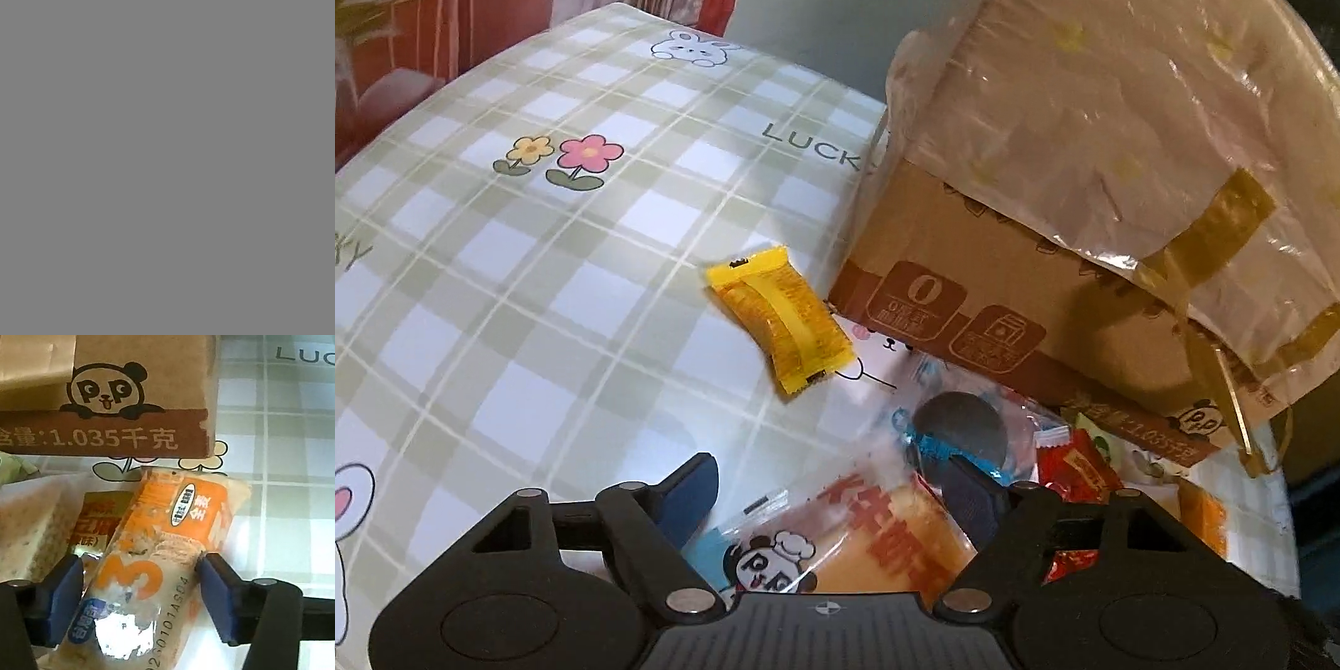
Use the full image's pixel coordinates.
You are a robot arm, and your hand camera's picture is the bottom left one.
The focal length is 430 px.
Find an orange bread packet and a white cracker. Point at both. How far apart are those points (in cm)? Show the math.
Orange bread packet: pixel (160, 556), depth ~ 15.9 cm
White cracker: pixel (34, 533), depth ~ 18.0 cm
Difference in the image plane ~ 5.4 cm
Depth difference = 18.0 - 15.9 = 2.1 cm
Distance = sqrt(difference in the image plane**2 + depth difference**2) = sqrt(5.4**2 + 2.1**2) = 5.8 cm
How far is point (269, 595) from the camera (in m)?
0.087
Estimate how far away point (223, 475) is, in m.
0.225
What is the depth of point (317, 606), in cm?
8.4
